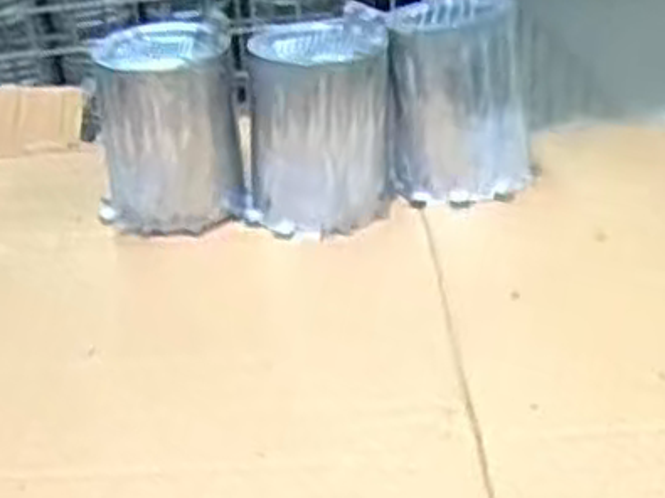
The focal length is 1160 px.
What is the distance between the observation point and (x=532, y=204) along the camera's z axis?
72.9 centimetres

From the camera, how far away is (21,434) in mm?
563

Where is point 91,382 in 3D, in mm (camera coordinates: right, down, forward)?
(-126, 70, 597)

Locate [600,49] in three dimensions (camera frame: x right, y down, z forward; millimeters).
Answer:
(483, -362, 2145)

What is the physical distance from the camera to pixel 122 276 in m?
0.686

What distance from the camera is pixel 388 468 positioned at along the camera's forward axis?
1.766 feet

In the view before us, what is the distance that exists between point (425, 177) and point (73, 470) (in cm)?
31.2

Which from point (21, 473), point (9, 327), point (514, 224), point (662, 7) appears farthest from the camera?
point (662, 7)

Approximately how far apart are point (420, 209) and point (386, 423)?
214 mm

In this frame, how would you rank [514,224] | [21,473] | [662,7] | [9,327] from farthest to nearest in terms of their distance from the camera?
[662,7] → [514,224] → [9,327] → [21,473]

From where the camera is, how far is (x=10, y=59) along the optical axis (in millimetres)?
1594

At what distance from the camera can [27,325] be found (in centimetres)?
64.4

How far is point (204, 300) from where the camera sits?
26.00 inches

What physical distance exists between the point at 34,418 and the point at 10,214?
0.719 ft

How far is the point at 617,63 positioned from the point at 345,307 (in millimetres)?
1649

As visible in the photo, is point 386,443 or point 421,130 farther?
point 421,130

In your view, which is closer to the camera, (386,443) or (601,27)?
(386,443)

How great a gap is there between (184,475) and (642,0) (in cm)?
177.6

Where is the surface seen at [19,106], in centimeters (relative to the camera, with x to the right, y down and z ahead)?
(-34.0, -15.5, 123.6)

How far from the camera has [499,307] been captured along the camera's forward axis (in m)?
0.637

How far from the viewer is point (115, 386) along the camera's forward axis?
59.4cm

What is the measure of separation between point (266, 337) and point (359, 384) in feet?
0.216

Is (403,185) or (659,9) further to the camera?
(659,9)
